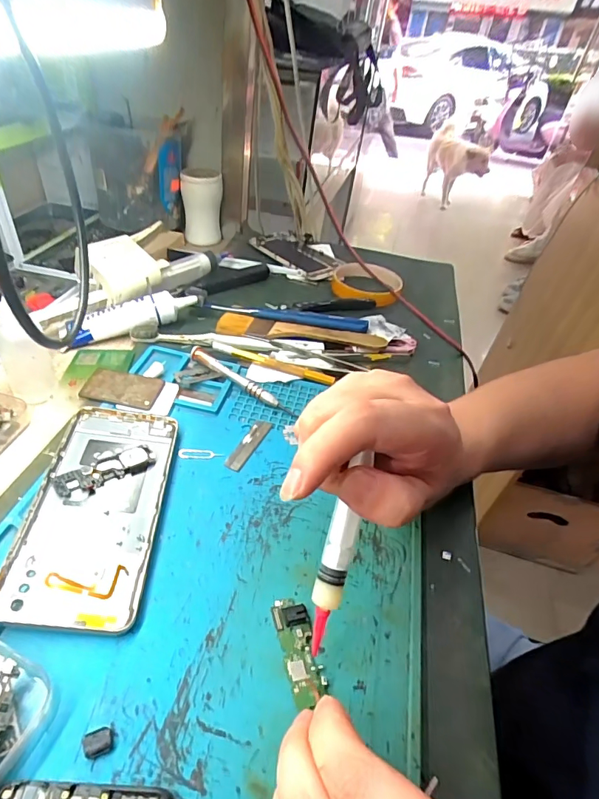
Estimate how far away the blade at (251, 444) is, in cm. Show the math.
Edges: (266, 421), (230, 470)
Real size: about 4.5 cm
Size in pixels = sqrt((266 - 230)^2 + (470 - 421)^2) = 61 px
Focal length: about 440 px
Depth = focal length * real size / size in pixels = 440 * 4.5 / 61 = 32.5 cm
